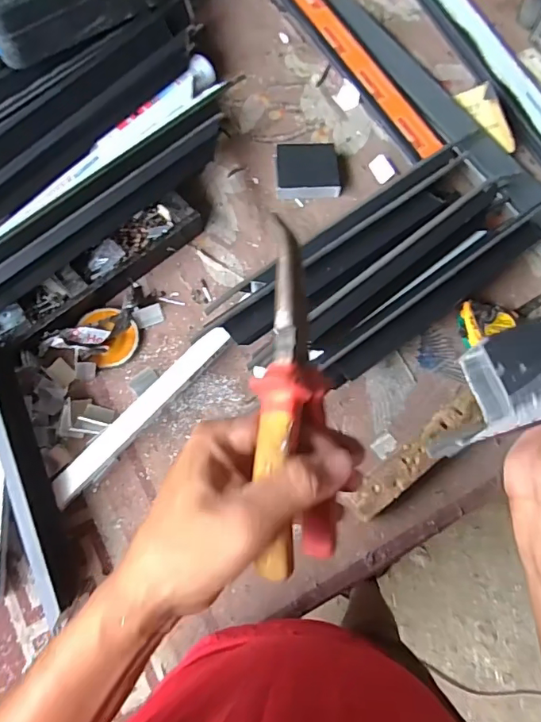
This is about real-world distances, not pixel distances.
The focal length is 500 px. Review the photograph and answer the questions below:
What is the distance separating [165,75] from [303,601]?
28.20 inches

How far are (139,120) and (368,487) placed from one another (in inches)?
22.62

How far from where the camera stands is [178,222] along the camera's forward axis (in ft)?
2.190

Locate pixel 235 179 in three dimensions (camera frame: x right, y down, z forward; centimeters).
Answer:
(-5.0, -26.0, 72.0)

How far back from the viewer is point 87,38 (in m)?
0.704

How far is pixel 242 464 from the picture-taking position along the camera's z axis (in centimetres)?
27.4

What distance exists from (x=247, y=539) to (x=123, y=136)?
63.4cm

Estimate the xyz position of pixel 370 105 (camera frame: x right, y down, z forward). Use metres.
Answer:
(0.150, -0.383, 0.751)

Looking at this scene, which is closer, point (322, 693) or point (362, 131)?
point (322, 693)

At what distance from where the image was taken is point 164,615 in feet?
0.817

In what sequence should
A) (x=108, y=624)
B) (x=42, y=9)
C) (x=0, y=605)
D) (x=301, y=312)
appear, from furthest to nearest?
(x=42, y=9), (x=0, y=605), (x=301, y=312), (x=108, y=624)

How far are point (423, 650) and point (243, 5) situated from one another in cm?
134.7

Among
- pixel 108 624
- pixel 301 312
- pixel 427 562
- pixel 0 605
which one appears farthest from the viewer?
pixel 427 562

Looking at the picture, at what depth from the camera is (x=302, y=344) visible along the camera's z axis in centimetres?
28.6

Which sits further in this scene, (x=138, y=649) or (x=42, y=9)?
(x=42, y=9)

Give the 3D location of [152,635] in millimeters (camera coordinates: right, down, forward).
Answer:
(-60, 140, 256)

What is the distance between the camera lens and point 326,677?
0.339 meters

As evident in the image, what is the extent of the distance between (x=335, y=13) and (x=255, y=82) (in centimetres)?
16.4

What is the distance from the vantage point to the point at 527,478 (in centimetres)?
25.9

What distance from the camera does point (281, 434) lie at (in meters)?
0.266

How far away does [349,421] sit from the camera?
63.2 cm

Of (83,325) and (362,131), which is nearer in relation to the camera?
(83,325)

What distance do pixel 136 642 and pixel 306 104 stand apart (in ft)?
2.454
